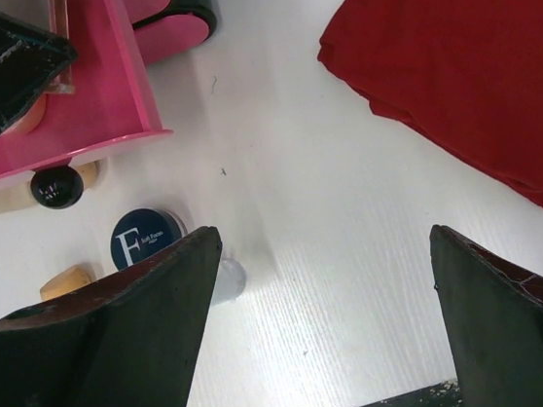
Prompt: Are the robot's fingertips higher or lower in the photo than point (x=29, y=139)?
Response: The robot's fingertips are lower in the photo.

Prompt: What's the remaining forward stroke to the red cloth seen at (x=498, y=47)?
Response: Looks like 19.8 cm.

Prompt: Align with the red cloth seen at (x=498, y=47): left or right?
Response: I'm going with right.

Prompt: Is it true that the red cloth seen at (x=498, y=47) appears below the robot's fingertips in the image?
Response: No.

